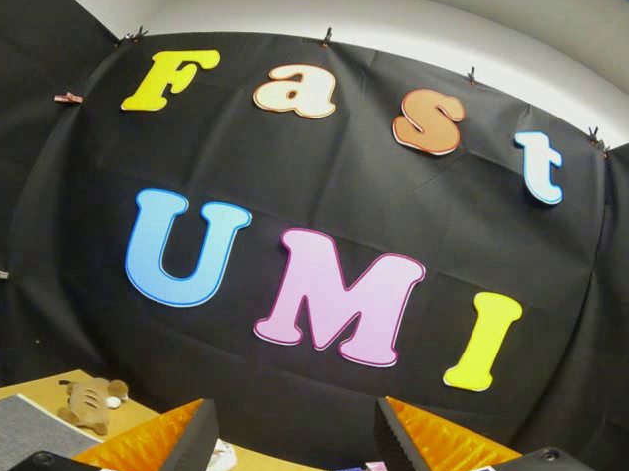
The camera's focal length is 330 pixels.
sensor-to-pixel column 237, row 243 distance: 81 cm
sensor-to-plush toy @ column 90, row 402 distance: 51 cm
sensor-to-pixel column 116, row 63 distance: 104 cm
sensor-to-pixel column 124, row 415 distance: 59 cm
